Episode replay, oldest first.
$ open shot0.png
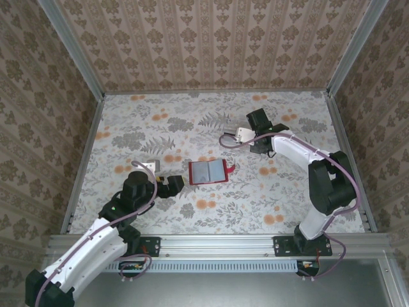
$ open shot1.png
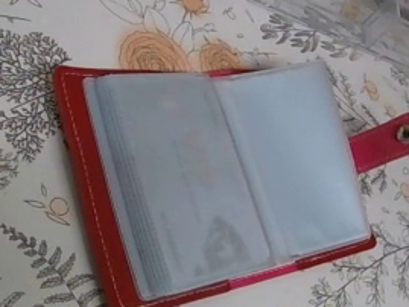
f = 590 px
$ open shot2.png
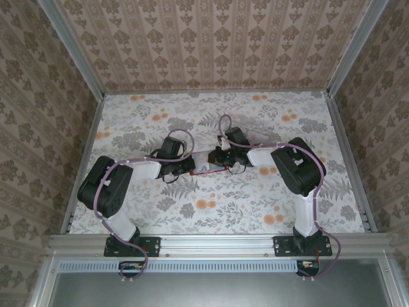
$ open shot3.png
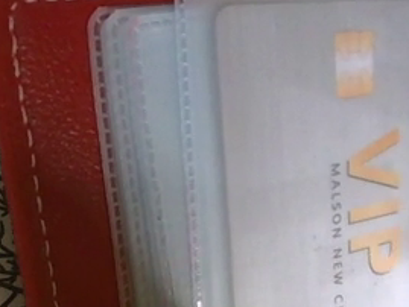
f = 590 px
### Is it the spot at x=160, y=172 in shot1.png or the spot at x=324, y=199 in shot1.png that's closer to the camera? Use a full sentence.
From the camera's viewpoint, the closer of the spot at x=160, y=172 in shot1.png and the spot at x=324, y=199 in shot1.png is the spot at x=160, y=172 in shot1.png.

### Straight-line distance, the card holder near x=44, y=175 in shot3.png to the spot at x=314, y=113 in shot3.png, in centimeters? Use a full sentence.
The distance from the card holder near x=44, y=175 in shot3.png to the spot at x=314, y=113 in shot3.png is 4.5 centimeters.

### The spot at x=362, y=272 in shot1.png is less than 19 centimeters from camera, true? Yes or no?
no

